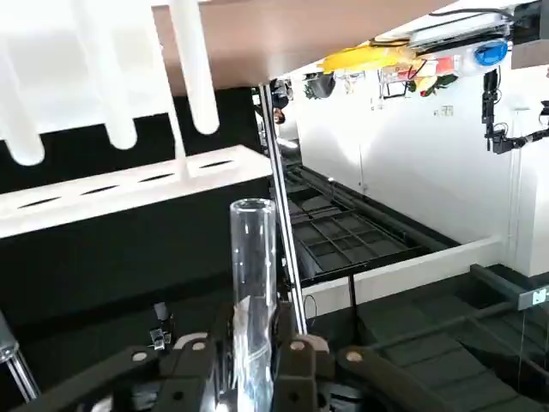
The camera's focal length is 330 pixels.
i need the depth for pixel (62, 63)
Reply in plain English.
Answer:
It's roughly 13 cm from the lens.
i need the depth for pixel (43, 325)
Reply in plain English.
Answer:
It's roughly 131 cm from the lens.
i need the depth for pixel (92, 197)
Reply in plain English.
Answer:
It's roughly 15 cm from the lens.
i need the depth for pixel (114, 312)
Reply in plain English.
Answer:
It's roughly 137 cm from the lens.
i need the depth for pixel (236, 287)
Reply in plain English.
Answer:
It's roughly 14 cm from the lens.
i need the depth for pixel (210, 275)
Reply in plain English.
Answer:
It's roughly 143 cm from the lens.
distance camera pixel (83, 306)
Reply in plain English.
Answer:
Close to 133 cm.
how far pixel (83, 306) from pixel (210, 275)
Reply in plain English.
Answer:
roughly 52 cm
